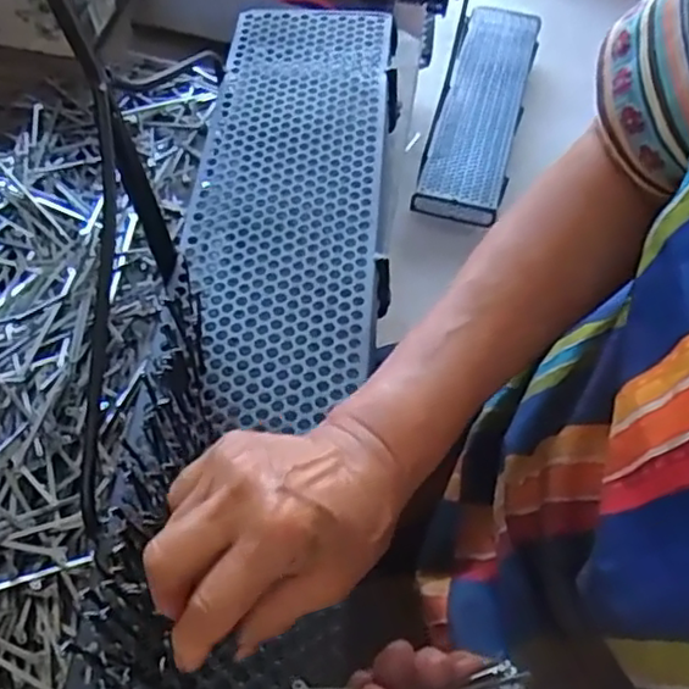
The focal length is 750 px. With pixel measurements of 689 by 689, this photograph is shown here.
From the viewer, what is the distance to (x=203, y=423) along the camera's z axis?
45.0cm

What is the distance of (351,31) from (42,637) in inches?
21.13

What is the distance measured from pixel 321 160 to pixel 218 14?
339mm

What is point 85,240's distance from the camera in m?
0.60

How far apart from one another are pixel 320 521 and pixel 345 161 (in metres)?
0.35

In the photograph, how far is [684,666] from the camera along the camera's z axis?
0.26 meters

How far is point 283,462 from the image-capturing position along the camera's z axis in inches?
13.05

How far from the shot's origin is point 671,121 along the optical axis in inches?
13.33

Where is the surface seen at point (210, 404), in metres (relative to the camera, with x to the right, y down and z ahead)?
(-0.083, 0.037, 0.458)

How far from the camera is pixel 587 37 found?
1.71 m

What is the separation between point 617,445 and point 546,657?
128mm

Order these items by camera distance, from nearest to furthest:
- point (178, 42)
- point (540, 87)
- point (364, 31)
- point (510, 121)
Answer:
point (364, 31)
point (178, 42)
point (510, 121)
point (540, 87)

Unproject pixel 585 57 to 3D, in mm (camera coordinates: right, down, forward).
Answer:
(534, -636, 1696)

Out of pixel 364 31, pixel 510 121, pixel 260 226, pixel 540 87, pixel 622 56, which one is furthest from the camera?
pixel 540 87

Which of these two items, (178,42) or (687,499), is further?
(178,42)

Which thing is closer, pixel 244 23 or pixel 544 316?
pixel 544 316

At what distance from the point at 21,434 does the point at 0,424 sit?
0.67 inches

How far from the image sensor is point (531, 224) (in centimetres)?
38.7

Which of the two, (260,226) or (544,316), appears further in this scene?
(260,226)

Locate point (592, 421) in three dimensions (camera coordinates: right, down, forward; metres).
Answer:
(0.118, 0.037, 0.365)

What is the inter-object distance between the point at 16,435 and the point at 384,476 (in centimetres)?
27.4

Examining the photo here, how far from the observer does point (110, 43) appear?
756mm

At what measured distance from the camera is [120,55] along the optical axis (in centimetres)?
75.4
